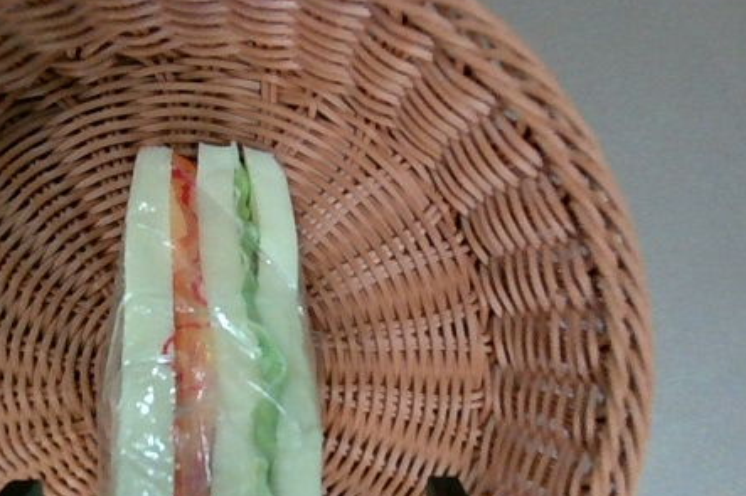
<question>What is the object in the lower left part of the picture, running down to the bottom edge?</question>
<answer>It is a sandwich in clear plastic wrap.</answer>
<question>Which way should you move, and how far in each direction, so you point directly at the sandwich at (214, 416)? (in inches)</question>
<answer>Translate 0.5 in left and 0.8 in up.</answer>
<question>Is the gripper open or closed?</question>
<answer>The gripper is open, with its two dark tips spread well apart at the bottom edge.</answer>
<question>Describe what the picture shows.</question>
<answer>A plastic-wrapped sandwich with red-orange and green fillings lies in a round brown wicker basket on a plain grey surface, with two dark gripper tips at the bottom edge.</answer>
